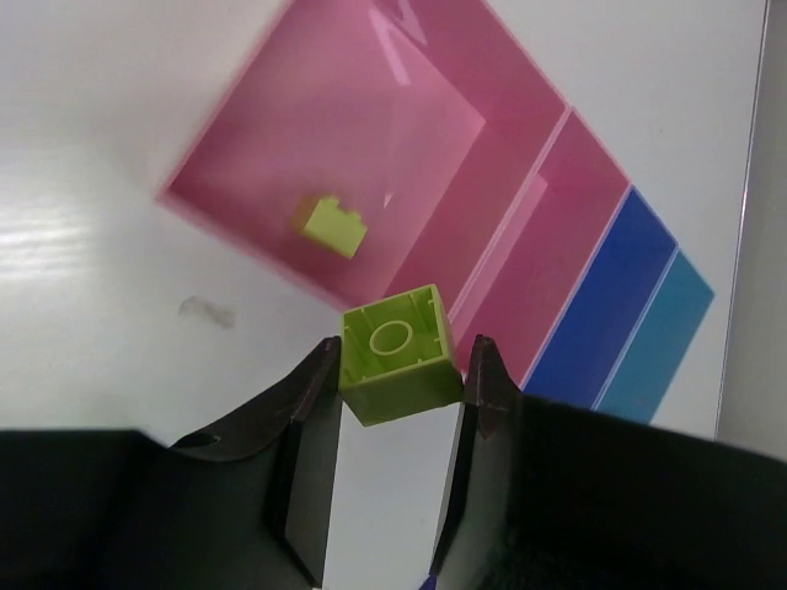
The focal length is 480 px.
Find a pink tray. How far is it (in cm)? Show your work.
Location: (408, 110)
Opposite edges: (252, 58), (588, 260)
Size in pixels = √((588 − 252)² + (260 − 58)²) = 392 px
Actual size ≈ 23.0 cm
Depth = focal length × actual size ÷ size in pixels = 480 × 23.0 ÷ 392 = 28.2 cm
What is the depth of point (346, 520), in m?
0.34
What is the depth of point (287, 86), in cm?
26.1
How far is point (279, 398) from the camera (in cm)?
10.0
